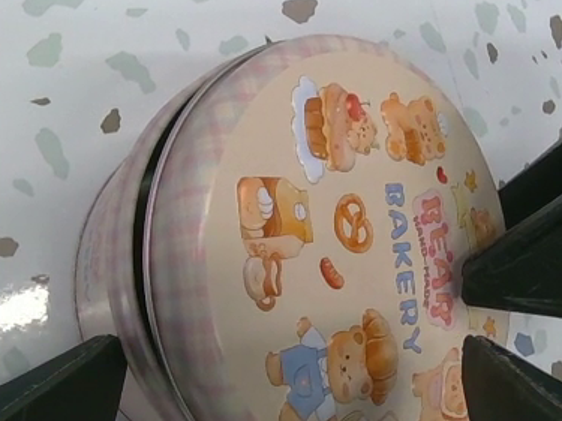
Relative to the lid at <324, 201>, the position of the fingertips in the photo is lower.
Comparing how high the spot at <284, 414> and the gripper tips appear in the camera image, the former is lower.
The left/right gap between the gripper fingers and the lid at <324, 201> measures 0.9 cm to the right.
